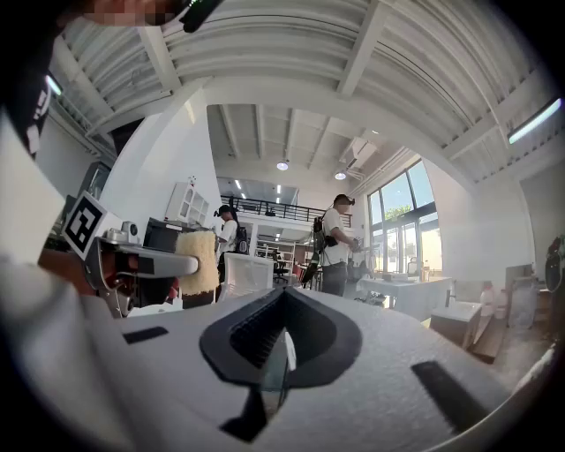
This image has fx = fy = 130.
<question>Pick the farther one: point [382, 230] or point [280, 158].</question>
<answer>Point [280, 158] is the farther one.</answer>
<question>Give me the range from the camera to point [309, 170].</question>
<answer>Point [309, 170] sits about 6.50 m away.</answer>
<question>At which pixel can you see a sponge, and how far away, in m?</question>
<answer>[205, 250], 0.16 m</answer>
